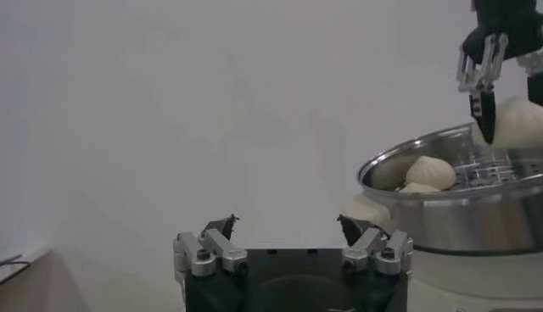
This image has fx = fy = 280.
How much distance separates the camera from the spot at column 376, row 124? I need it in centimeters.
Around 67.1 cm.
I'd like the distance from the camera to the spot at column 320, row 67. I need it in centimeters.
Close to 63.7 cm.
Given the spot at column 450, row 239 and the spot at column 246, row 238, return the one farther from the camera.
The farther one is the spot at column 246, row 238.
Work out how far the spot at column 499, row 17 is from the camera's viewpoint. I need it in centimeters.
It's 27.2 cm away.
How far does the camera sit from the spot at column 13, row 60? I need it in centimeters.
The spot at column 13, row 60 sits about 56.9 cm away.
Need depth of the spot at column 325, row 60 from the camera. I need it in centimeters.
That's 63.6 cm.
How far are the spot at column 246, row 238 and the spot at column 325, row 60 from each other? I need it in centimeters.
They're about 46.1 cm apart.
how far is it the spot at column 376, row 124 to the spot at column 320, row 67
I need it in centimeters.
Around 19.2 cm, point to point.
